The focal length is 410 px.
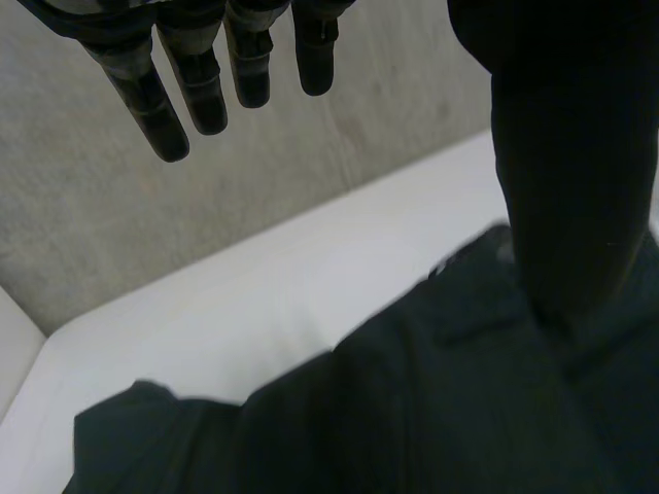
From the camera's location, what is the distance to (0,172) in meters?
0.55

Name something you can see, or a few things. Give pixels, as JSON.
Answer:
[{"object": "shorts", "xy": [412, 413]}]

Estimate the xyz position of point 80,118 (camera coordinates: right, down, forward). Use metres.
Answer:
(-0.347, -0.183, 0.557)

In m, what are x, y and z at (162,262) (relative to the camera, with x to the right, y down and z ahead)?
(-0.279, 0.021, 0.668)

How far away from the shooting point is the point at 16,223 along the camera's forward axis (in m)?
0.58

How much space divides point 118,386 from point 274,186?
37.9 cm

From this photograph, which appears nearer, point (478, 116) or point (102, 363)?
point (102, 363)

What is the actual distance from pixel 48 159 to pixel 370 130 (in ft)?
1.61

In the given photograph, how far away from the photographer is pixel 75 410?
0.43 m

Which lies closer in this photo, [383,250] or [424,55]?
[383,250]

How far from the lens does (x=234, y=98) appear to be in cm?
60.7

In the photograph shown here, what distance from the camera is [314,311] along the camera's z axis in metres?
0.45

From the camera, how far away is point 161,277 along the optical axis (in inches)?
26.53

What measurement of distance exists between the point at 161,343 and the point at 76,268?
252mm

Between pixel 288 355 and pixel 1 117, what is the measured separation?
19.66 inches

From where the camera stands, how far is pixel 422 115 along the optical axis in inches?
28.49

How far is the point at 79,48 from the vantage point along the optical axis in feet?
1.73

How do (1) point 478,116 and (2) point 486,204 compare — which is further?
(1) point 478,116
